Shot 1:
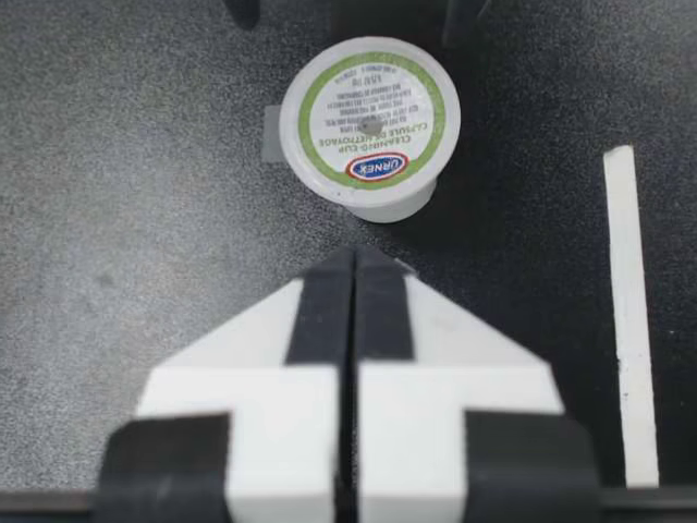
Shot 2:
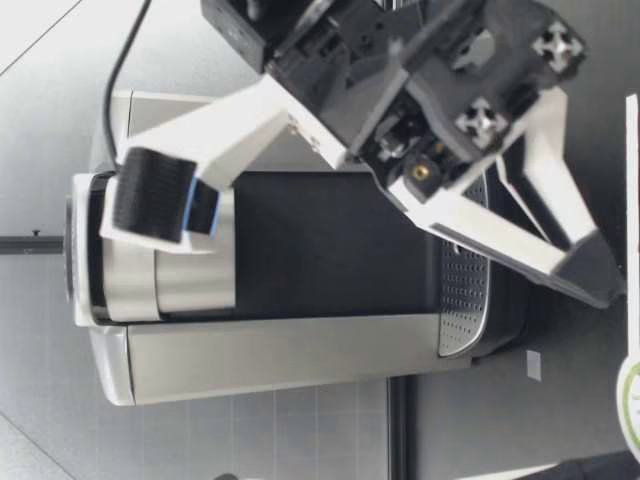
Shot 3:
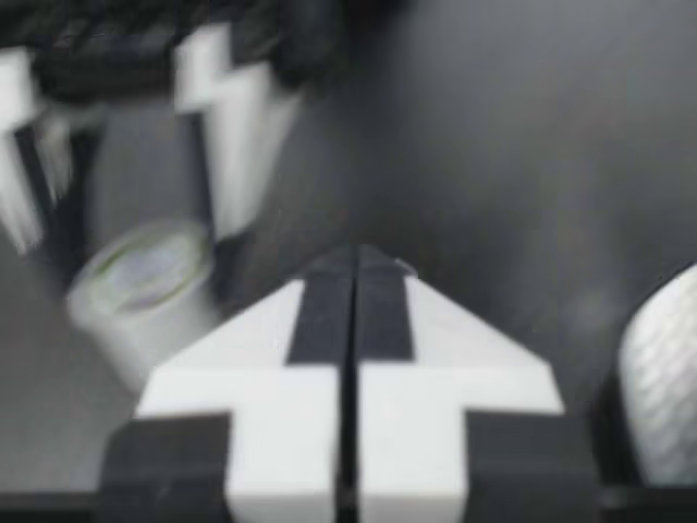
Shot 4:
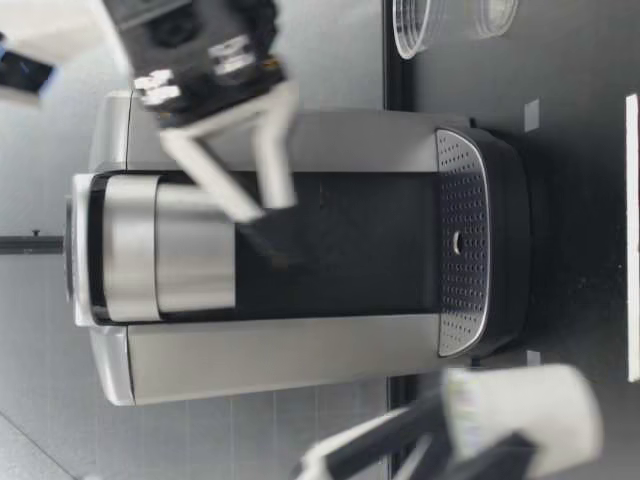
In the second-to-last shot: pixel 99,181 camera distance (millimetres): 449
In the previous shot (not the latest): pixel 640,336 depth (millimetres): 292
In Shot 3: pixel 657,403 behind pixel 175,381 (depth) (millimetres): 202
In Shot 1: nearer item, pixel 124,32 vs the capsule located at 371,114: capsule located at 371,114
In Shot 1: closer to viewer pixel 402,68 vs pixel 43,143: pixel 402,68
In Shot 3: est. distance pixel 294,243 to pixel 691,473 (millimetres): 225
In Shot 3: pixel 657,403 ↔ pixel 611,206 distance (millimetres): 125
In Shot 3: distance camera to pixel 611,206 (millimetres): 362
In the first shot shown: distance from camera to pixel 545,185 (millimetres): 225
